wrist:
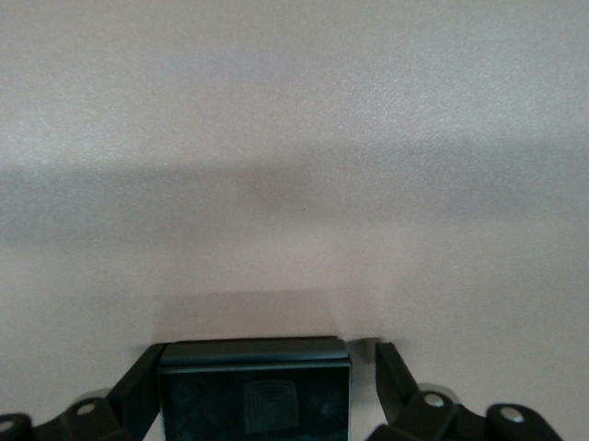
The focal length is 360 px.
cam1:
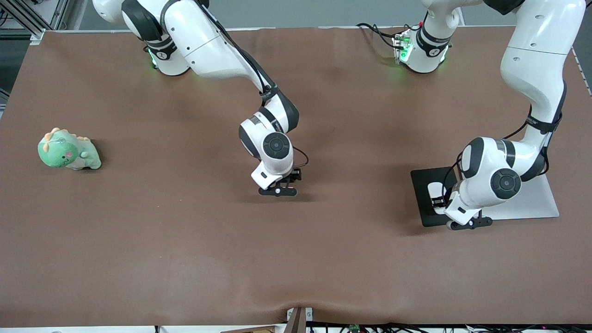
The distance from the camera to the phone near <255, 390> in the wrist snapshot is 13.0cm.
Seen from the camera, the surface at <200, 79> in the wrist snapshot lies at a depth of 12.5cm.
